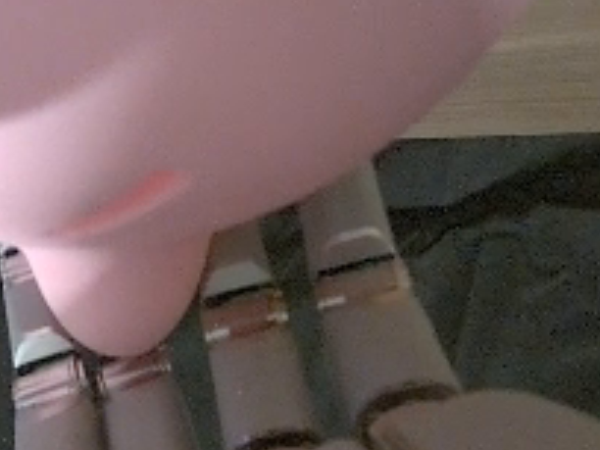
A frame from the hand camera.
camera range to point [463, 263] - 0.555 metres
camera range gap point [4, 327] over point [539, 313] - 0.177 metres
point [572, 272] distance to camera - 0.534 metres
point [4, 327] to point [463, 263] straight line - 0.481 metres
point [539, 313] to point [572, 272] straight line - 0.031 metres
